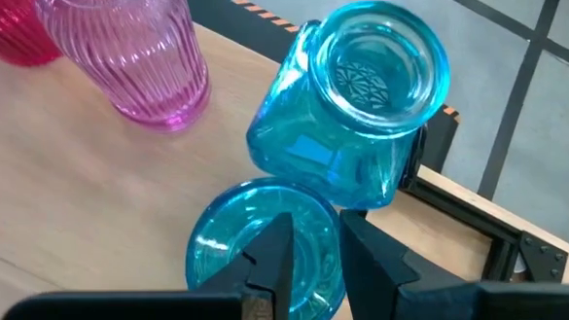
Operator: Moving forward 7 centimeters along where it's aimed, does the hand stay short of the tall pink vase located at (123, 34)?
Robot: No
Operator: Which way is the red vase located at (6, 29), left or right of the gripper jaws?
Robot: left
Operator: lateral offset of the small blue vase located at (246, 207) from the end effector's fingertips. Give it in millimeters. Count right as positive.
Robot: -27
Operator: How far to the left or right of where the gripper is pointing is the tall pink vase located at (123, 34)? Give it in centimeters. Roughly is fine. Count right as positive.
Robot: -8
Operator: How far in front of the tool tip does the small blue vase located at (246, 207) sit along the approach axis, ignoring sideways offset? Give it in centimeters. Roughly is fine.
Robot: 2
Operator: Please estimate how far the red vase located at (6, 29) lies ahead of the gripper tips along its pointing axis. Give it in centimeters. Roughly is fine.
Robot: 10
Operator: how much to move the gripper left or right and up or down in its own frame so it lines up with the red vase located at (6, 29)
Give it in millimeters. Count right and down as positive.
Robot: [-171, -68]
